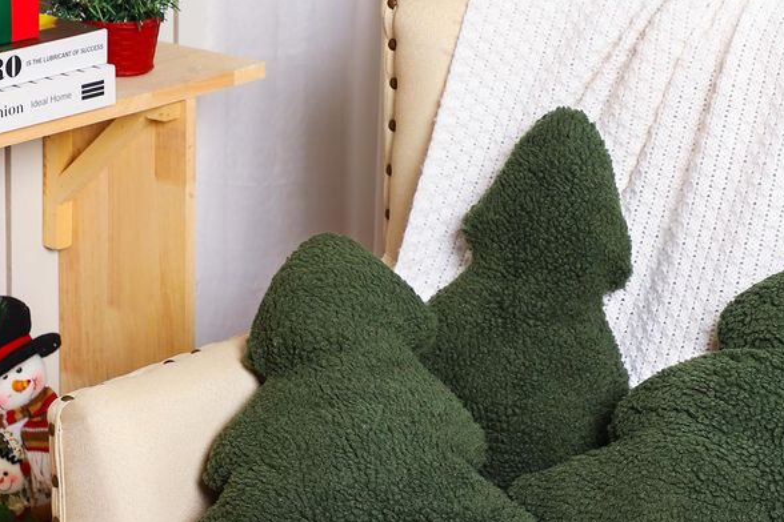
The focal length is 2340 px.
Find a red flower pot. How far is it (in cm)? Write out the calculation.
Location: (132, 45)
Edge pixels: (131, 23), (134, 76)
Size in pixels = √((134 - 131)² + (76 - 23)²) = 53 px
True size ≈ 6.6 cm
Distance from the camera = focal length × true size / size in pixels = 2340 × 6.6 / 53 = 291.4 cm
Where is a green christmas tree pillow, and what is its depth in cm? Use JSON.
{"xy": [347, 456], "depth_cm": 256.7}
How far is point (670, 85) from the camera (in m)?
2.818
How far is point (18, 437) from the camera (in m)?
2.985
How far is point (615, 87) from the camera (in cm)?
284.8
